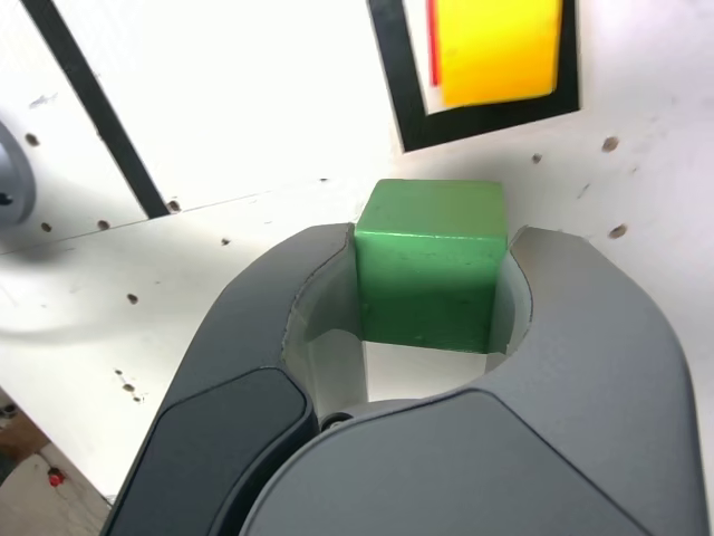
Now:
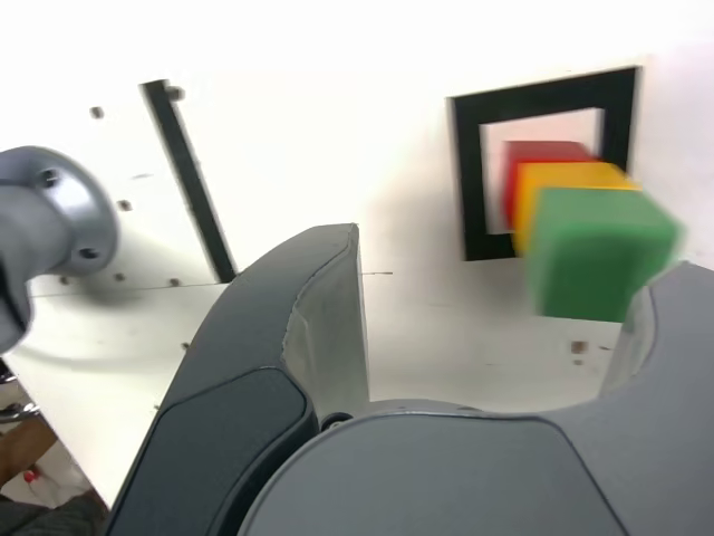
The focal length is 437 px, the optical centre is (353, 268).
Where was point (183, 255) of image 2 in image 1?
[105, 191]
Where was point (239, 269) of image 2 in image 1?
[167, 200]
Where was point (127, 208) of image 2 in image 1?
[34, 143]
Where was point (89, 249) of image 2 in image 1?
[3, 195]
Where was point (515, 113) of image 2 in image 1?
out of view
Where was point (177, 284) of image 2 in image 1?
[106, 226]
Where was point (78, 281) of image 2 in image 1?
[3, 238]
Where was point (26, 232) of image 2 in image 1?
out of view
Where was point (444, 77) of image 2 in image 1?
out of view
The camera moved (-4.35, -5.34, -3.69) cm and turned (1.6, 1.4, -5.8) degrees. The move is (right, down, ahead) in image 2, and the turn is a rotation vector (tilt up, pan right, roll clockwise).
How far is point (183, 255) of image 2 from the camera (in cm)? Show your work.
In image 1: (105, 191)
Lens distortion: small
Without the rotation = (105, 191) rotated by (-1.6, -1.4, 5.8) degrees = (101, 177)
Parallax in x = 101 - 183 = -82 px
Pixels from centre = 101 - 353 = -252 px
Depth = (focal length · move right - pixels from centre · move ahead) / parallax = (437 · (-4.35) - (-252) · (-3.69)) / (-82) = (-1900.95 - 929.88) / (-82) = -2830.83 / (-82) = 34.5 cm
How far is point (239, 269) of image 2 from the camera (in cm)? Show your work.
In image 1: (167, 200)
Lens distortion: small
Without the rotation = (167, 200) rotated by (-1.6, -1.4, 5.8) degrees = (162, 193)
Parallax in x = 162 - 239 = -77 px
Pixels from centre = 162 - 353 = -191 px
Depth = (focal length · move right - pixels from centre · move ahead) / parallax = (437 · (-4.35) - (-191) · (-3.69)) / (-77) = (-1900.95 - 704.79) / (-77) = -2605.74 / (-77) = 33.8 cm
